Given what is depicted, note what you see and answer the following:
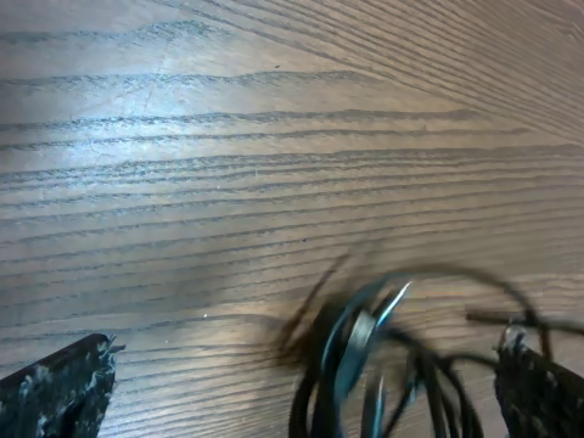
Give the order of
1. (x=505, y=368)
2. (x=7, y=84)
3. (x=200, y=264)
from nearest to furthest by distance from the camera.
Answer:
1. (x=505, y=368)
2. (x=7, y=84)
3. (x=200, y=264)

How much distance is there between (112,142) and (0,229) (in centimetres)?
4.7

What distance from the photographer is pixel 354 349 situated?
232 mm

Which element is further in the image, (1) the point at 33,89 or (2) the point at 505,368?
(1) the point at 33,89

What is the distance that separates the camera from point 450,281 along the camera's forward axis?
0.277 meters

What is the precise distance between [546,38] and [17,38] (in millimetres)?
331

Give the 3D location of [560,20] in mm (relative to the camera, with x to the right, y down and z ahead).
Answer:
(206, -153, 292)

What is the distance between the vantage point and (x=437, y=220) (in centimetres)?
25.6

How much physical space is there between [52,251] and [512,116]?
0.973 feet

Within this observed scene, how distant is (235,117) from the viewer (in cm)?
17.2

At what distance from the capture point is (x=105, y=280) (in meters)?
0.157

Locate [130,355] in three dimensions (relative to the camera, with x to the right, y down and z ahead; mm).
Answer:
(-67, 57, 167)

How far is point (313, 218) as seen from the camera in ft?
0.667

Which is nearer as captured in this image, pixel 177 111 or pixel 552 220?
pixel 177 111

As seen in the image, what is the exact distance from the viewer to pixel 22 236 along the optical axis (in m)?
0.140

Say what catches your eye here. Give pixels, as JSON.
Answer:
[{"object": "blurred cables", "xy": [408, 341]}]

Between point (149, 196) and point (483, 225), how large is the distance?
0.237m

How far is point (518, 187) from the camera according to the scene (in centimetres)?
30.3
